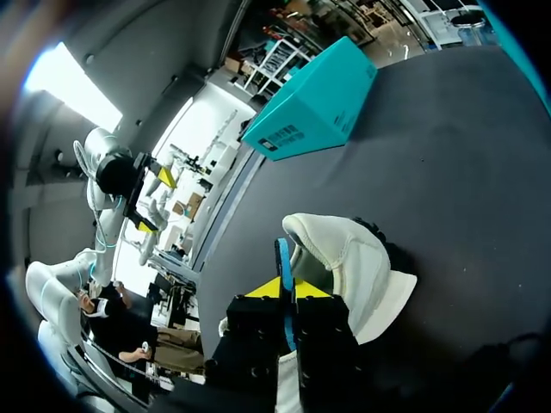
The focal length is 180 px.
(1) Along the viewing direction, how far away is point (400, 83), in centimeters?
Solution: Maybe 25.2 centimeters.
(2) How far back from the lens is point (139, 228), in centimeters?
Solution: I'd estimate 24.6 centimeters.
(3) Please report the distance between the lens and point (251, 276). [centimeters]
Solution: I'd estimate 36.8 centimeters.
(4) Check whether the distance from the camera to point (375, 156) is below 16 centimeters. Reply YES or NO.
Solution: NO
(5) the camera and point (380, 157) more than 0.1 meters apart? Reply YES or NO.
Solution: YES
